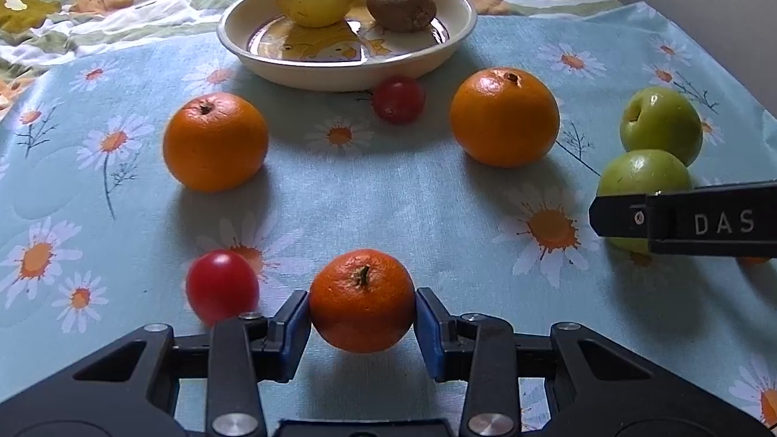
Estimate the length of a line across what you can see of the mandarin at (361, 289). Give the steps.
Actual span ≈ 3.5 cm
Opposite edges: (360, 249), (363, 353)
Span in pixels = √((363 − 360)² + (353 − 249)²) = 104 px
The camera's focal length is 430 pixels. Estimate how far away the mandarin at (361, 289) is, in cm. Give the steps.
Depth = focal length × actual span ÷ span in pixels = 430 × 3.5 ÷ 104 = 14.5 cm
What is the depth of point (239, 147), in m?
0.213
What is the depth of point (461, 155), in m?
0.245
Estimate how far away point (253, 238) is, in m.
0.209
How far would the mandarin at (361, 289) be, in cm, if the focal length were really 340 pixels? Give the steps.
Depth = focal length × actual span ÷ span in pixels = 340 × 3.5 ÷ 104 = 11.4 cm
